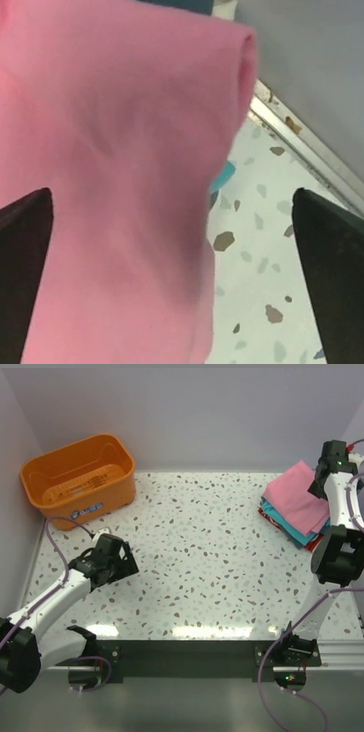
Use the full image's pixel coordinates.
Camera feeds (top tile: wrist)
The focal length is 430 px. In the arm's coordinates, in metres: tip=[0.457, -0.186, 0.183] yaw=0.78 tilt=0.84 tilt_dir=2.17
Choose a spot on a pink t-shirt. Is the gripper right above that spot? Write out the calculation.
Pink t-shirt: at (16, 155)
Spot straight below the gripper: (154, 184)
Offset right in the image ≈ -0.061 m
Offset up in the image ≈ 0.014 m
Image right, in the arm's axes = (cos(yaw), sin(yaw)) = (cos(0.78), sin(0.78)) = (0.711, 0.703)
Image up, in the arm's axes = (-sin(yaw), cos(yaw)) = (-0.703, 0.711)
Move = offset right · image right + offset up · image up = -0.061 · (0.711, 0.703) + 0.014 · (-0.703, 0.711) = (-0.053, -0.033) m
New position = tip + move = (0.457, -0.186) + (-0.053, -0.033) = (0.404, -0.219) m
Length of the move = √((-0.053)² + (-0.033)²) = 0.062 m
Lined up (within 0.02 m)? 0.062 ≥ 0.02, so no
